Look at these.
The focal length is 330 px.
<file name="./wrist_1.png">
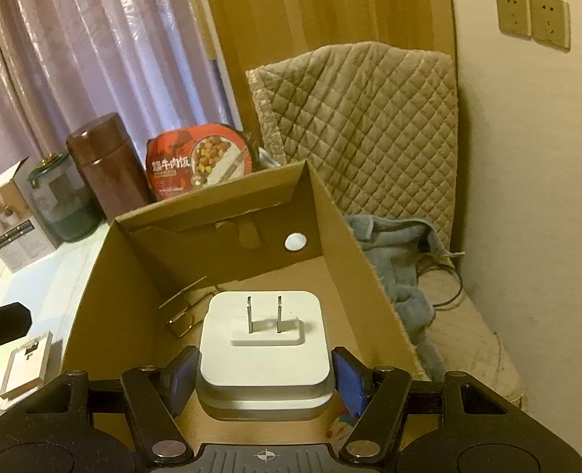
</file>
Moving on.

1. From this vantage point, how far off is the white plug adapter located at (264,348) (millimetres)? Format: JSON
{"result_mm": 120}
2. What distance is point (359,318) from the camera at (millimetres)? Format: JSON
{"result_mm": 258}
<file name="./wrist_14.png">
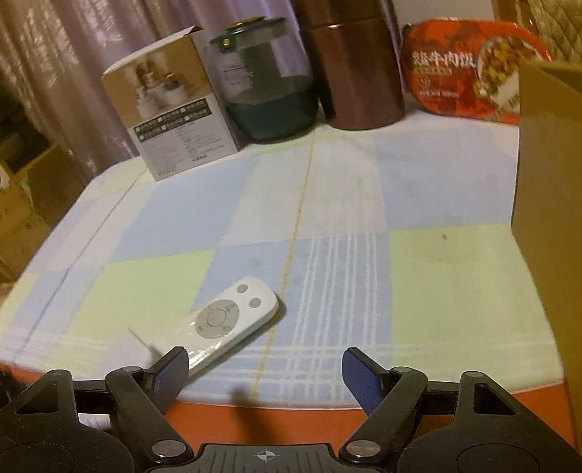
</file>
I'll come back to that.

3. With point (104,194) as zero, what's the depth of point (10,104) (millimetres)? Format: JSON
{"result_mm": 745}
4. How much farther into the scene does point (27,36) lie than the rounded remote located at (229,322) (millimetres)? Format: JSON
{"result_mm": 812}
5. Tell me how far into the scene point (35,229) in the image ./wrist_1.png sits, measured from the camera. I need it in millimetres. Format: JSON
{"result_mm": 500}
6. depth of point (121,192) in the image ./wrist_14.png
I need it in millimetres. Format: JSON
{"result_mm": 470}
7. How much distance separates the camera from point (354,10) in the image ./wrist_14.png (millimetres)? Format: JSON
{"result_mm": 308}
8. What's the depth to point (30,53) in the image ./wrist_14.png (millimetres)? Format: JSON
{"result_mm": 1077}
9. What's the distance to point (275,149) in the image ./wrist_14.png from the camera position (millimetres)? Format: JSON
{"result_mm": 410}
